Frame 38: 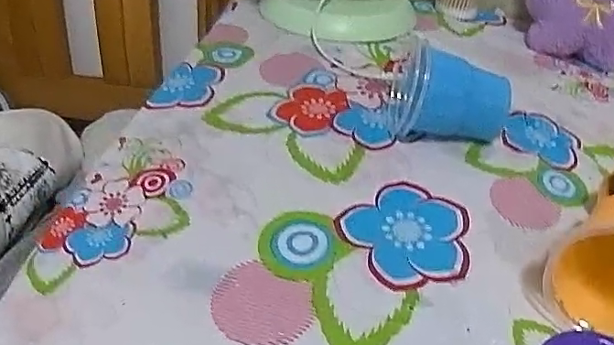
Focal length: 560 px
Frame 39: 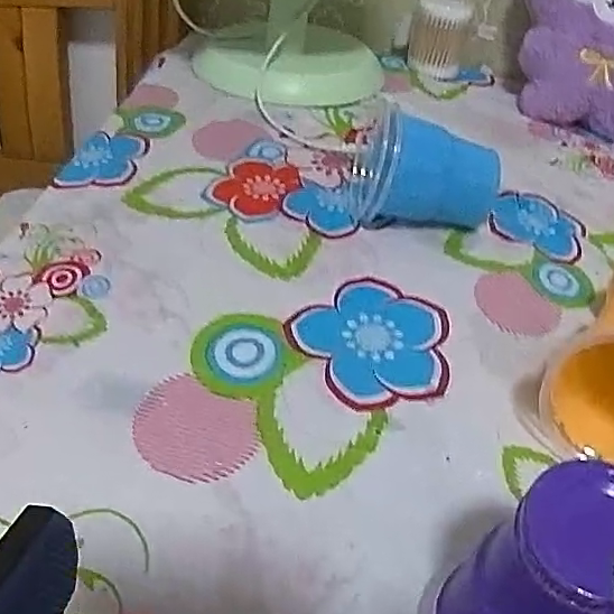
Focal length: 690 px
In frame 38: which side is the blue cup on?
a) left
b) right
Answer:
b) right
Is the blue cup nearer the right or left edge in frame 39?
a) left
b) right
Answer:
b) right
